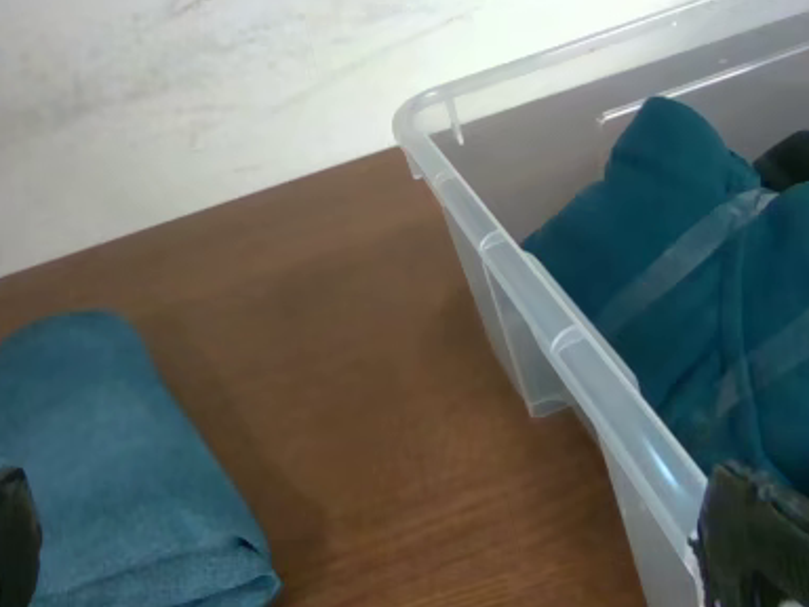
Q: How far to the left or right of where the gripper is pointing is the blue cloth at pixel (57, 407)?
A: Left 15.4 centimeters.
Q: Quick check: fingertips to the blue cloth at pixel (57, 407), along the approach axis, how far?
A: 19.5 centimeters.
